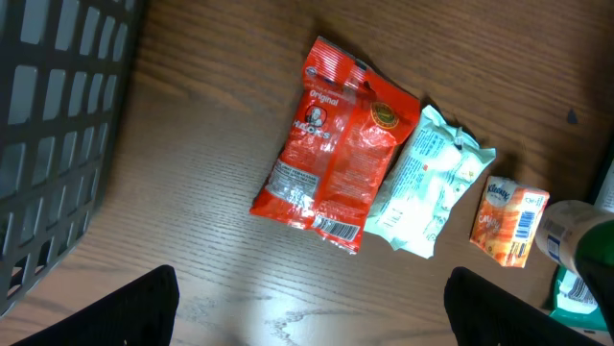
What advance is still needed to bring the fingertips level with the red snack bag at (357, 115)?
7.2 inches
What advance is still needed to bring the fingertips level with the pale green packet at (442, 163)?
7.4 inches
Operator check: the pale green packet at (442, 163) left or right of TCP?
right
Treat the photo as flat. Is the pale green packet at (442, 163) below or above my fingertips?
above
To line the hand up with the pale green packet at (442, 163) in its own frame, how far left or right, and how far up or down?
right by 4.8 inches, down by 1.8 inches
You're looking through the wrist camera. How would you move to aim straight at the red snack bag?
right by 1.6 inches, up by 0.0 inches
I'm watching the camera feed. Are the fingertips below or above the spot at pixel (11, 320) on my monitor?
above
